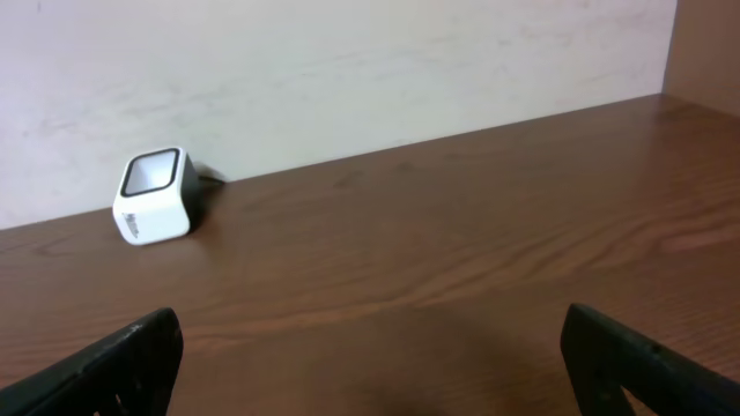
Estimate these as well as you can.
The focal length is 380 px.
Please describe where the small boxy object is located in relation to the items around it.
The small boxy object is on the brown surface, next to the pale wall.
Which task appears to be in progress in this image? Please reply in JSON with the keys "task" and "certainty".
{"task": "unclear; possibly approaching a small device on a surface", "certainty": "low"}
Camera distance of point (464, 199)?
42.9 centimeters.
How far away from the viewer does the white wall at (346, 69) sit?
52.1 centimeters.
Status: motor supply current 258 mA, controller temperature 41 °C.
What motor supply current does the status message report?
The reported motor supply current is 258 mA.
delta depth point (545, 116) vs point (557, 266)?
26.9 centimeters.
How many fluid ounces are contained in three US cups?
Three US cups contain 24 US fluid ounces.
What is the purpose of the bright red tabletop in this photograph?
The surface is brown, not red.
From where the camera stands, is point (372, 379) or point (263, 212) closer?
Point (372, 379).
